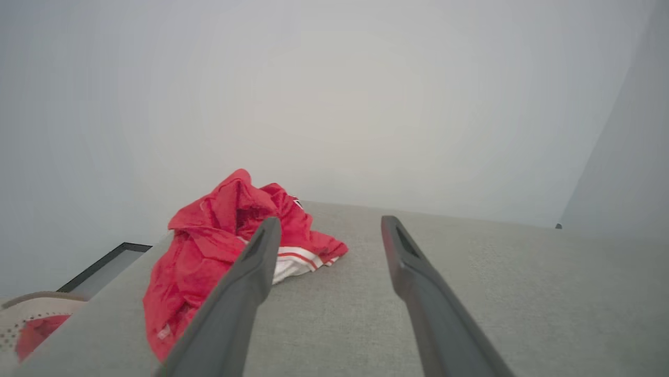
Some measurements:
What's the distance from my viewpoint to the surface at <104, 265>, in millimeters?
846mm.
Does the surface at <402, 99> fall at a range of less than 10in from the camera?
No.
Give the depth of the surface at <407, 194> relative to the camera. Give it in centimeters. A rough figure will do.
70cm.
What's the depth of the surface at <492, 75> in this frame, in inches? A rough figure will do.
22in.
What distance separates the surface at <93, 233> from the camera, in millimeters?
814mm.
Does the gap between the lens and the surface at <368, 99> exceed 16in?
Yes.
